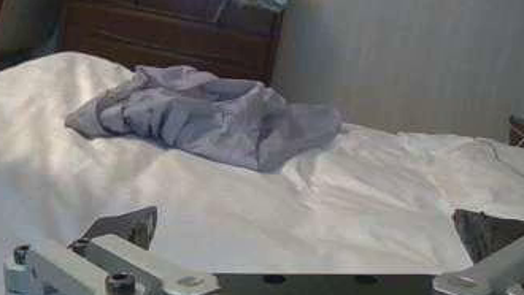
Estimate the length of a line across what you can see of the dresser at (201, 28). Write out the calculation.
Real size ≈ 112.8 cm
Edge pixels: (64, 4), (276, 42)
Apparent size = √((276 - 64)² + (42 - 4)²) = 215 px
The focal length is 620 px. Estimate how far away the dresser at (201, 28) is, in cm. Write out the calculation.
Distance from the camera = focal length × real size / apparent size = 620 × 112.8 / 215 = 325.3 cm
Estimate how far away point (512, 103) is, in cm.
367.1
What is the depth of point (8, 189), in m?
0.821
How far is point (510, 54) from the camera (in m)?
3.627
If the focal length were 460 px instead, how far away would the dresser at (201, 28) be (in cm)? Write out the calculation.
Distance from the camera = focal length × real size / apparent size = 460 × 112.8 / 215 = 241.3 cm
